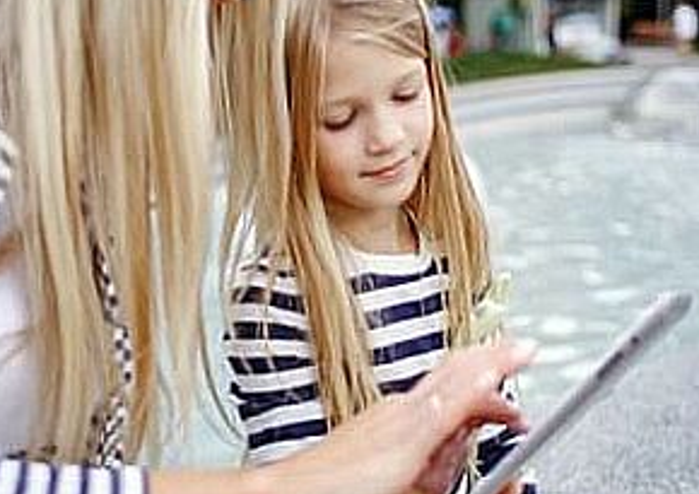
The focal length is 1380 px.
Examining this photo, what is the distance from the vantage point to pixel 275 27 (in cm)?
101

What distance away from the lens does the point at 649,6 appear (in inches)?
211

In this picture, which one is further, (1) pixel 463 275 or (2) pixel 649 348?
(1) pixel 463 275

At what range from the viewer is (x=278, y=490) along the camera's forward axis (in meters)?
0.80

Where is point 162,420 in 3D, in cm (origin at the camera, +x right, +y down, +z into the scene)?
(-14, 13, 103)

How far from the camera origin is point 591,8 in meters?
5.09

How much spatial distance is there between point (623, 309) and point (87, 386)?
3.44 m

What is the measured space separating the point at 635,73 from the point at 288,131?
4.57m

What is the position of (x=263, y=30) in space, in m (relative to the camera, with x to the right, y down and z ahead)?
(-0.06, -0.16, 1.01)

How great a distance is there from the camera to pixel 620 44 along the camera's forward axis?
517 centimetres

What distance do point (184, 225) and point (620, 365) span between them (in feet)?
0.98

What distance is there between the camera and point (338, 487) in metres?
0.82

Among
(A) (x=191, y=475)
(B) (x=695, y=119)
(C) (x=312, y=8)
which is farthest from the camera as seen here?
(B) (x=695, y=119)

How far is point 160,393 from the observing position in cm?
100

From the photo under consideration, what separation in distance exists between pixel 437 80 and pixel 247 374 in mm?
288

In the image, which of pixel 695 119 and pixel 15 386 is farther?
pixel 695 119

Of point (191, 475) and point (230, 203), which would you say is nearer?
point (191, 475)

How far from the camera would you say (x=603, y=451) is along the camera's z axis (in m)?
1.85

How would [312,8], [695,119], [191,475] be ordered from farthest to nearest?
[695,119]
[312,8]
[191,475]

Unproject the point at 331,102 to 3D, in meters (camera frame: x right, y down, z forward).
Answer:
(-0.01, -0.11, 1.08)

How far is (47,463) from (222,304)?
29cm

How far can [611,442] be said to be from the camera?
1.89 metres

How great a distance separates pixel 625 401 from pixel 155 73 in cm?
138
